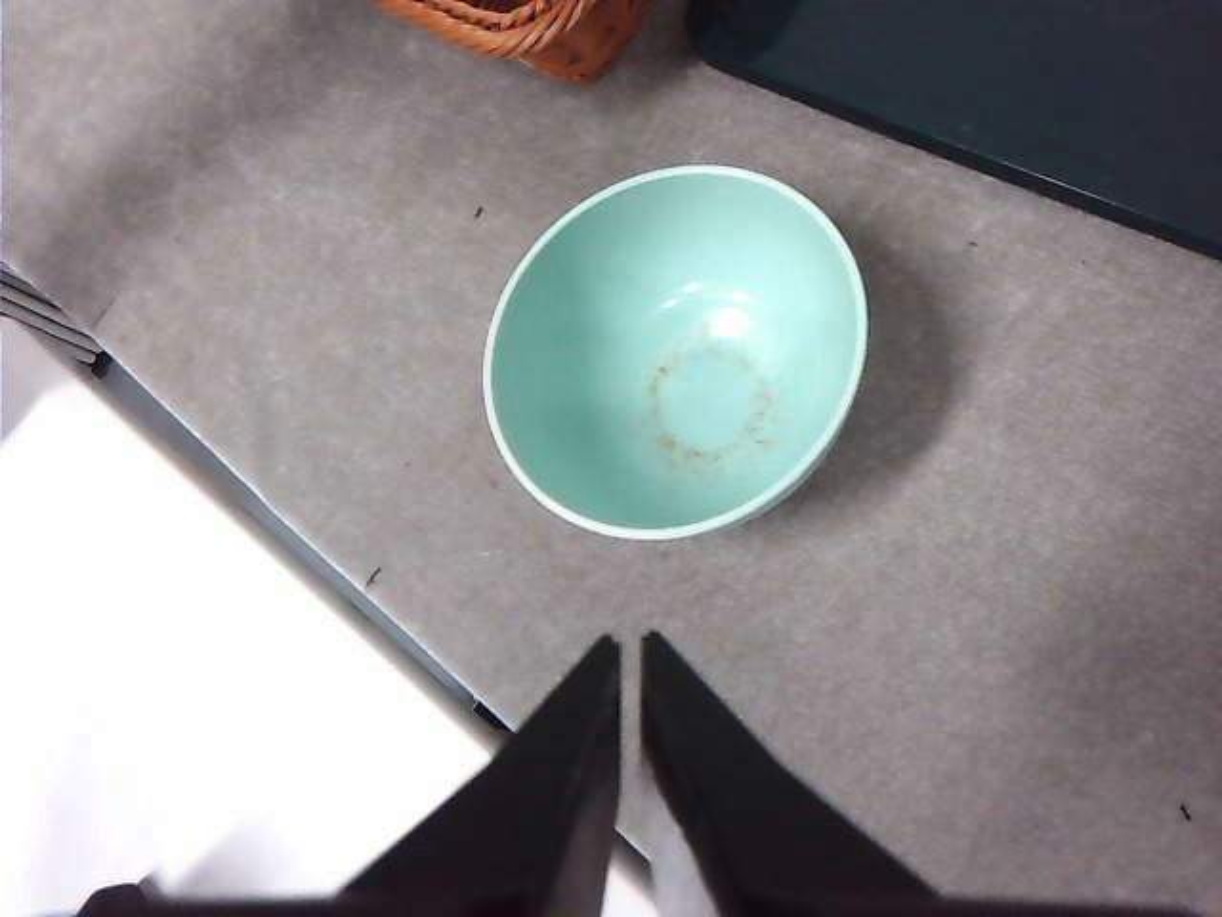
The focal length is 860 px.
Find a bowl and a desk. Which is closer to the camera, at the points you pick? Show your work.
Bowl: at (674, 350), depth: about 31.4 cm
Desk: at (993, 631), depth: about 25.6 cm
Compare the depths: 25.6 < 31.4
Answer: desk
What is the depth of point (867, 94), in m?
0.316
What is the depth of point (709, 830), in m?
0.074
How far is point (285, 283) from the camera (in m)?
0.396
